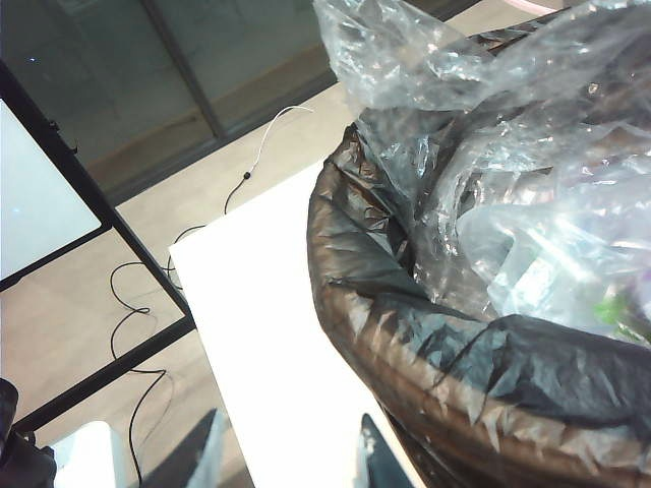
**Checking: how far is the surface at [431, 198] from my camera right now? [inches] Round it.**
9 in

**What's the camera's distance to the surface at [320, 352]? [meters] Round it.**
0.47 m

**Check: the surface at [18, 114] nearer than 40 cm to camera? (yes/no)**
No

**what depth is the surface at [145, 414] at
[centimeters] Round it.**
150 cm

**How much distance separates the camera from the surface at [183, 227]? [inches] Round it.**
89 in

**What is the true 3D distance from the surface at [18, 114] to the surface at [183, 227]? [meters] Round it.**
1.45 m

